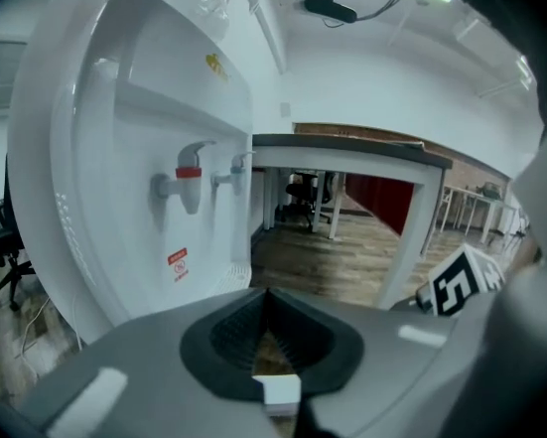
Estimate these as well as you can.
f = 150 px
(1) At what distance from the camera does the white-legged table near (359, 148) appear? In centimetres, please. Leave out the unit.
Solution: 28.6
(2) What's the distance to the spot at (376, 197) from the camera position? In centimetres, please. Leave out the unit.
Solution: 69.4
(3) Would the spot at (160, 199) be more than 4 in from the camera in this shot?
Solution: Yes.
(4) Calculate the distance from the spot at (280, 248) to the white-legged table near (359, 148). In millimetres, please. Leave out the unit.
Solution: 1043
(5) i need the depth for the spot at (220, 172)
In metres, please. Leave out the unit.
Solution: 0.255
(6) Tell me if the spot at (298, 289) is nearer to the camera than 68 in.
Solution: Yes.
